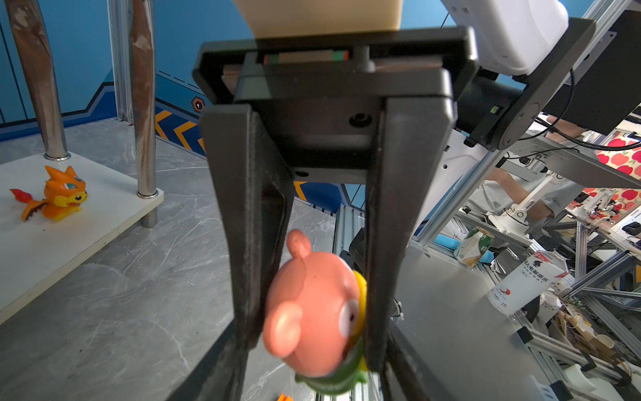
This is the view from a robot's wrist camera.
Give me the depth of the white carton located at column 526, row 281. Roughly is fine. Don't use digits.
Fifty-seven centimetres.
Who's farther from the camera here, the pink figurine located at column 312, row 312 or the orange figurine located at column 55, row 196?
The orange figurine.
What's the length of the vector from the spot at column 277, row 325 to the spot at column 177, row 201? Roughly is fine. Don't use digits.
Fifty-two centimetres.
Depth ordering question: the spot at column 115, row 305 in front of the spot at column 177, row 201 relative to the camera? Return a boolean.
True
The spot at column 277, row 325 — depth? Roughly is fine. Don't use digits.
Seven centimetres.
